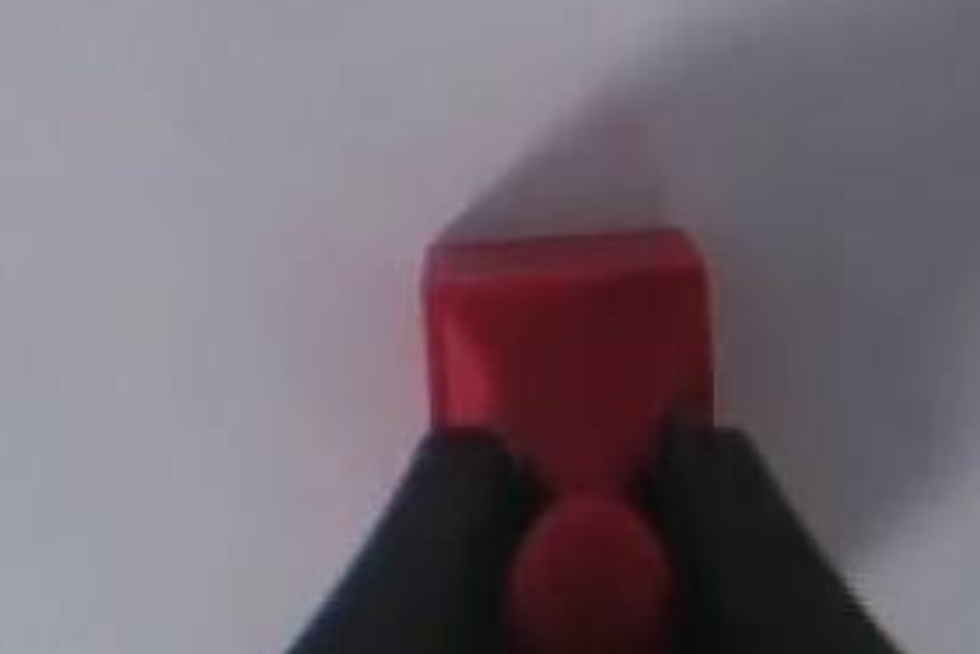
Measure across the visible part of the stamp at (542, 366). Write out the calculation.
True size: about 1.9 cm
Edge pixels: (429, 374), (712, 356)
Size in the image = sqrt((712 - 429)^2 + (374 - 356)^2) = 284 px
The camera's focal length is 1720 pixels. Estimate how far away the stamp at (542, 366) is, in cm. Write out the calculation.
Depth = focal length * true size / size in the image = 1720 * 1.9 / 284 = 11.5 cm
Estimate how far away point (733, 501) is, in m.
0.10
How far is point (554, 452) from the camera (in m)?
0.11
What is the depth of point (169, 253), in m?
0.13
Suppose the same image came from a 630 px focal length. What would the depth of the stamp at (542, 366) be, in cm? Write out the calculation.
Depth = focal length * true size / size in the image = 630 * 1.9 / 284 = 4.2 cm
